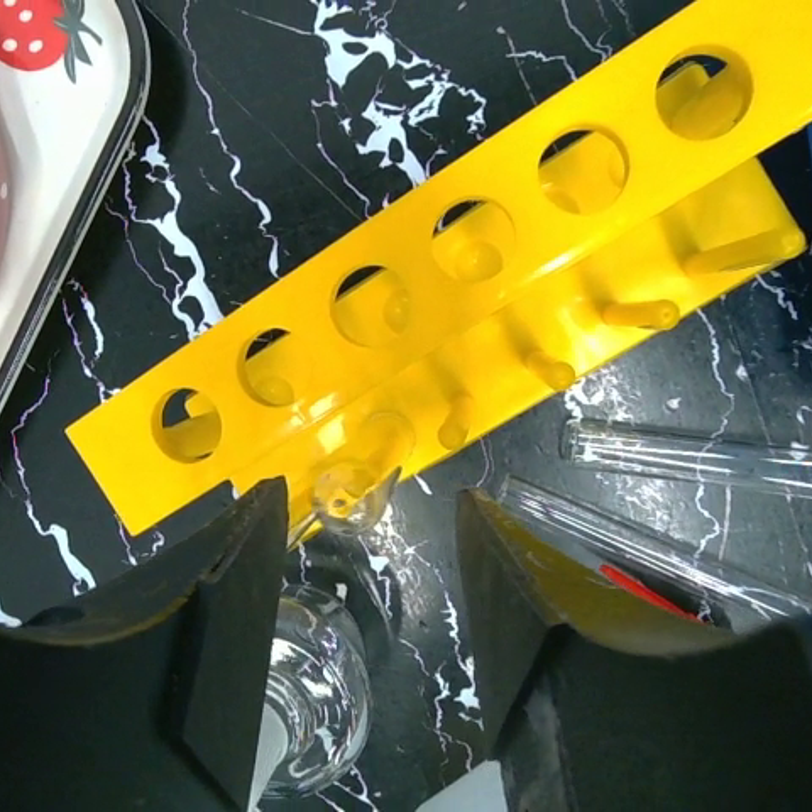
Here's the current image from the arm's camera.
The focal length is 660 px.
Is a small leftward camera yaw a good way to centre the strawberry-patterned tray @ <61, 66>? yes
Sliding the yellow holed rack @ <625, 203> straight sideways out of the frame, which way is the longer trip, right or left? left
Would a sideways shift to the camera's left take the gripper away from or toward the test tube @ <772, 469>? away from
